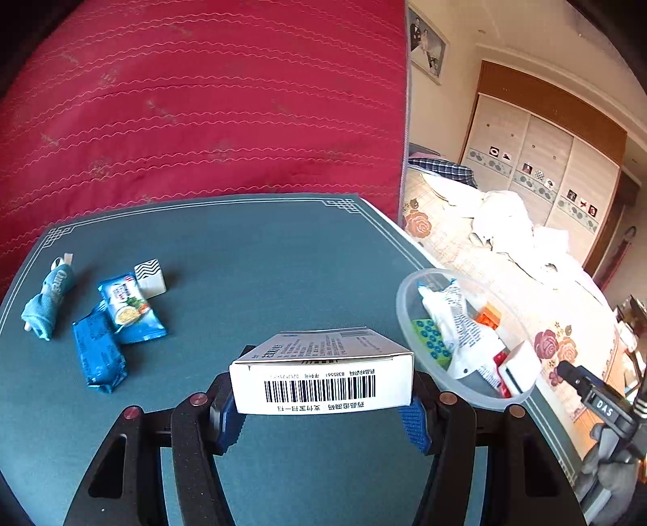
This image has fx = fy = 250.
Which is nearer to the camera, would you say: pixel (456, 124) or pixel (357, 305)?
pixel (357, 305)
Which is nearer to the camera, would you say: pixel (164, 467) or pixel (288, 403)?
pixel (288, 403)
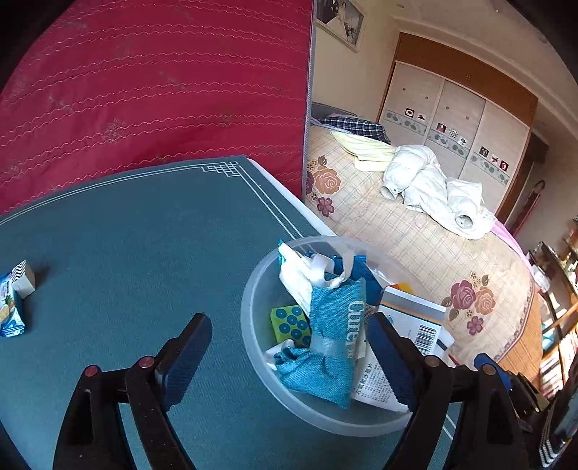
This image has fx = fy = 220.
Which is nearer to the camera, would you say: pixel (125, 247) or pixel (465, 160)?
pixel (125, 247)
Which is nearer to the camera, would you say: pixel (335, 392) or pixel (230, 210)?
pixel (335, 392)
